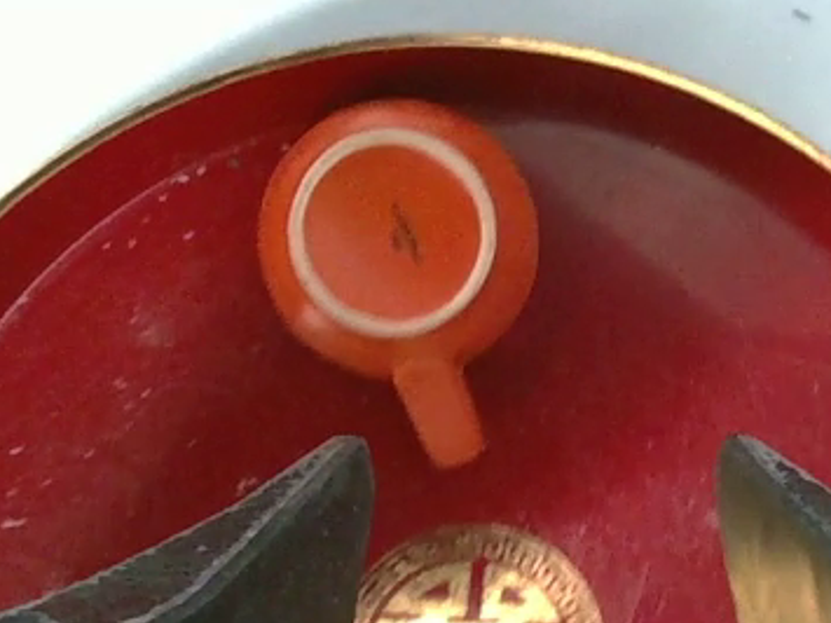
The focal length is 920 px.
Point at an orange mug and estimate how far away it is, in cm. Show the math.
Location: (394, 223)
Opposite edges: (293, 143), (500, 333)
Size in pixels = √((500 - 293)² + (333 - 143)²) = 281 px
Physical size ≈ 5.5 cm
Depth = focal length × physical size / size in pixels = 920 × 5.5 / 281 = 18.0 cm
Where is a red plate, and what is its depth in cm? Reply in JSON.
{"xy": [94, 380], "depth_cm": 21.7}
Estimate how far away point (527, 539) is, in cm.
23.5
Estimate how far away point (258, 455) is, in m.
0.224
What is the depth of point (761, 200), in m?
0.229
